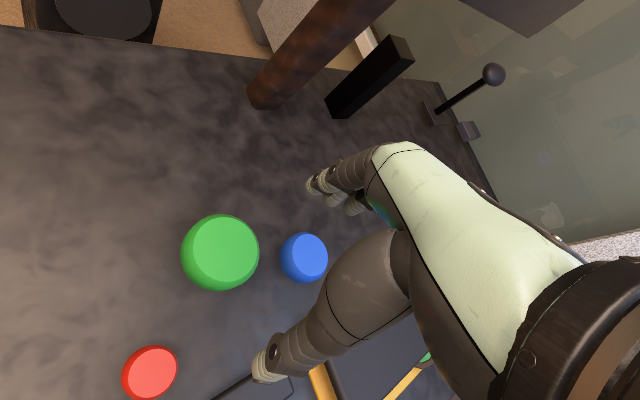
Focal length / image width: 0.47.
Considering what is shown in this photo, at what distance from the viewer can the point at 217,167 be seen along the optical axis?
1.509 feet

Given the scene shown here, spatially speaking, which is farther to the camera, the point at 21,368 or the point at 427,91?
the point at 427,91

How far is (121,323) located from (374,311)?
0.336 metres

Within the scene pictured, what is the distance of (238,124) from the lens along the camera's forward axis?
51.1 centimetres

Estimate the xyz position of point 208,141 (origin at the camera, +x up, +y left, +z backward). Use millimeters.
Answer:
(88, 168, -467)

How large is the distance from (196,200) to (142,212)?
0.067 metres

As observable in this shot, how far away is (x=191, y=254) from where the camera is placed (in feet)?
1.205

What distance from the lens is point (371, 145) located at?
711mm

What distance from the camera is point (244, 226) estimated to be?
16.47 inches

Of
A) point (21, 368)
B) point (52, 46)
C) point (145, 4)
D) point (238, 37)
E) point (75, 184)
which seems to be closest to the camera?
point (21, 368)

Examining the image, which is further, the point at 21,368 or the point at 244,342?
the point at 244,342

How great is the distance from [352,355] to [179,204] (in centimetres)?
31.5

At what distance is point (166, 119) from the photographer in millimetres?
440

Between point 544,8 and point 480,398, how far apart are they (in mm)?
728

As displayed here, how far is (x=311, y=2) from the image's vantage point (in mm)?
1318

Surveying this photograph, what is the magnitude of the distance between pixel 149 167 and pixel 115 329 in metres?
0.194

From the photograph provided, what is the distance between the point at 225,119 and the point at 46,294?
31.8cm

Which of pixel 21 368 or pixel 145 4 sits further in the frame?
pixel 145 4

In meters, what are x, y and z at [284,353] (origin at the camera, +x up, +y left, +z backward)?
(-0.066, 0.015, -0.133)

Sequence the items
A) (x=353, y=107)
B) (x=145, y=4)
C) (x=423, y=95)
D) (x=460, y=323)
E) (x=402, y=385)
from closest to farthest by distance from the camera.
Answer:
(x=460, y=323)
(x=402, y=385)
(x=353, y=107)
(x=145, y=4)
(x=423, y=95)

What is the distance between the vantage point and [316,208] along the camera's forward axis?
545mm

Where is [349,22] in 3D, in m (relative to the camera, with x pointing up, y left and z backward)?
(0.218, -0.036, -0.381)

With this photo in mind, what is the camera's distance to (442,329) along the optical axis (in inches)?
2.94
